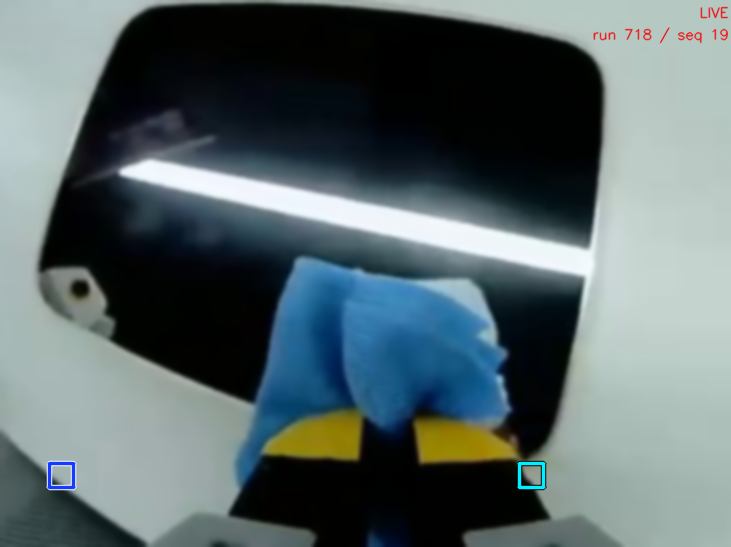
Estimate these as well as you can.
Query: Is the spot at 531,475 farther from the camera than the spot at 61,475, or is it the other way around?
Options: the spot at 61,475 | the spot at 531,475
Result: the spot at 61,475
